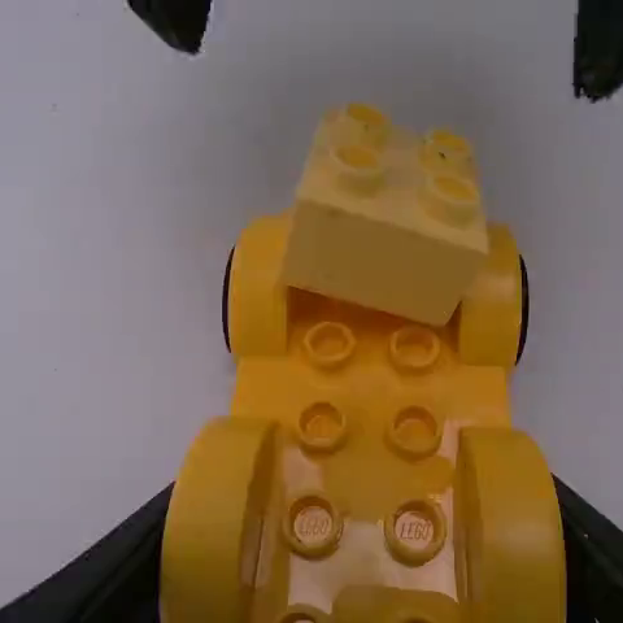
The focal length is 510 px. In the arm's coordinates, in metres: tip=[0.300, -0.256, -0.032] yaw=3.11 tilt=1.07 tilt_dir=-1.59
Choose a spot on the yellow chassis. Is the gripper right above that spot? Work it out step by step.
Yellow chassis: pixel (370, 441)
Where the gripper would land: (364, 500)
Gap right in the image ≈ 0.002 m
Gap up in the image ≈ 0.006 m
Image right, in the arm's axes = (cos(yaw), sin(yaw)) = (cos(3.11), sin(3.11)) = (-1.000, 0.032)
Image up, in the arm's axes = (-sin(yaw), cos(yaw)) = (-0.032, -1.000)
Move = gap right × image right + gap up × image up = 0.002 × (-1.000, 0.032) + 0.006 × (-0.032, -1.000) = (-0.002, -0.006) m
New position = tip + move = (0.300, -0.256) + (-0.002, -0.006) = (0.298, -0.262) m
Distance to move = √((-0.002)² + (-0.006)²) = 0.006 m
Lined up (within 0.02 m)? 0.006 < 0.02, so yes
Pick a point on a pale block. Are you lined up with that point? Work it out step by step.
Pale block: pixel (383, 260)
Where the gripper would land: (364, 500)
Gap right in the image ≈ 0.005 m
Gap up in the image ≈ 0.030 m
Image right, in the arm's axes = (cos(yaw), sin(yaw)) = (cos(3.11), sin(3.11)) = (-1.000, 0.032)
Image up, in the arm's axes = (-sin(yaw), cos(yaw)) = (-0.032, -1.000)
Move = gap right × image right + gap up × image up = 0.005 × (-1.000, 0.032) + 0.030 × (-0.032, -1.000) = (-0.006, -0.030) m
New position = tip + move = (0.300, -0.256) + (-0.006, -0.030) = (0.294, -0.286) m
Distance to move = √((-0.006)² + (-0.030)²) = 0.031 m
Lined up (within 0.02 m)? 0.031 ≥ 0.02, so no
